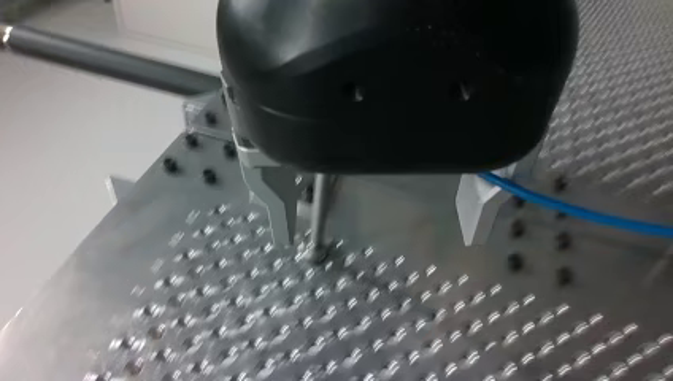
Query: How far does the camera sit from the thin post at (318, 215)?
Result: about 27.4 cm
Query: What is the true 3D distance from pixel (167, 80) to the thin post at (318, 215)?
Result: about 28.4 cm
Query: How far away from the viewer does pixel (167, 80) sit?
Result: about 47.4 cm
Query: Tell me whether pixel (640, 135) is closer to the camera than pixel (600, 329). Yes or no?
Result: no
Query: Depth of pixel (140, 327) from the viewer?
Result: about 25.3 cm
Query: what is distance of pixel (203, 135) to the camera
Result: about 36.7 cm
